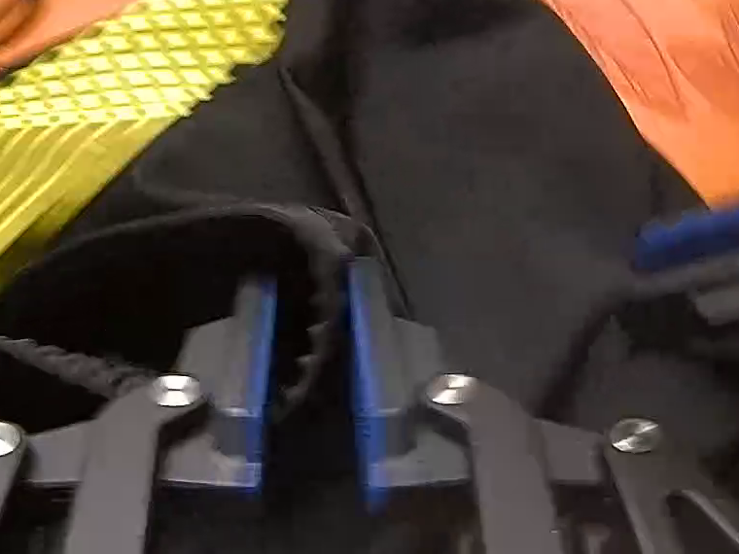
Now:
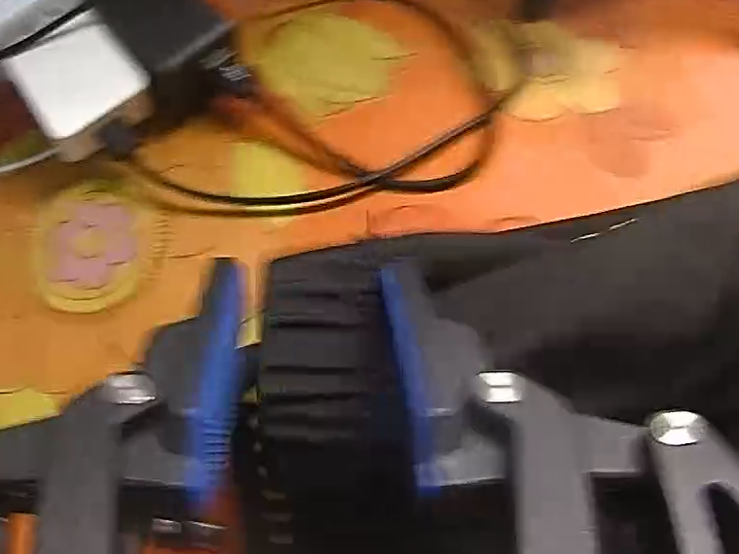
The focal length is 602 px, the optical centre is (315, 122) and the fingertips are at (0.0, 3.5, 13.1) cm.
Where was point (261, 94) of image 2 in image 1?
out of view
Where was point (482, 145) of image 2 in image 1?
[33, 3]
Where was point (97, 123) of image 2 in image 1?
out of view
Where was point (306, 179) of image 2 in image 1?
out of view
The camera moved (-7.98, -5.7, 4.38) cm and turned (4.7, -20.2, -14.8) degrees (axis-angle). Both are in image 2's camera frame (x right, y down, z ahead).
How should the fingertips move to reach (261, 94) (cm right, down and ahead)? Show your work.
Match in image 1: out of view, so can't triangulate
Estimated depth ≈ 23.9 cm
Right of the camera = (x - centre x) × depth / focal length = (261 - 315) × 23.9 / 602 = -2.1 cm
Down from the camera = (y - centre y) × depth / focal length = (94 - 122) × 23.9 / 602 = -1.1 cm
Offset = (right, down, depth) - fingertips = (-2.1, -1.1, 23.9) - (0.0, 3.5, 13.1) = (-2.1, -4.6, 10.8) cm
Would the fingertips close on that exact spot? no
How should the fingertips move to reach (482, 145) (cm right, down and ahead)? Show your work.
Match in image 1: (33, 3)
Lens distortion: too large to triangulate
Estimated depth ≈ 22.0 cm
Right of the camera ≈ 6.3 cm
Down from the camera ≈ 0.9 cm
Offset = (right, down, depth) - fingertips = (6.3, 0.9, 22.0) - (0.0, 3.5, 13.1) = (6.3, -2.6, 8.9) cm
Would the fingertips close on that exact spot? no
